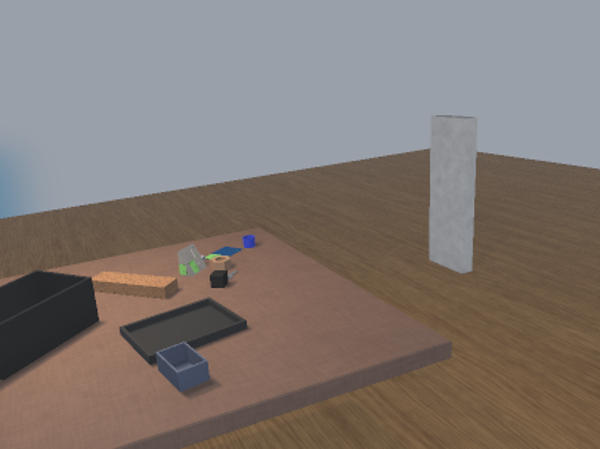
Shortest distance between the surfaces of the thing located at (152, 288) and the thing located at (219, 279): 7 cm
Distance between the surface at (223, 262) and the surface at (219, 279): 9 cm
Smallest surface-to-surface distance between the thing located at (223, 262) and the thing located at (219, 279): 6 cm
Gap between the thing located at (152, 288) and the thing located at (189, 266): 7 cm
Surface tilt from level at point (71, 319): 90 degrees
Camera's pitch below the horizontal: 17 degrees
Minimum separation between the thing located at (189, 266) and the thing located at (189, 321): 15 cm
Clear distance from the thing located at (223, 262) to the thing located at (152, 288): 11 cm
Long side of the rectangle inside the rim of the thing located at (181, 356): 7 cm
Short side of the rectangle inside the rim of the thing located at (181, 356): 4 cm
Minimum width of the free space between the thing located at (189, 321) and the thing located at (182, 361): 2 cm
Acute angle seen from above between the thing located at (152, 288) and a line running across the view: 18 degrees
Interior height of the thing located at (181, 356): 3 cm
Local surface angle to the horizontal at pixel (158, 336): 0 degrees
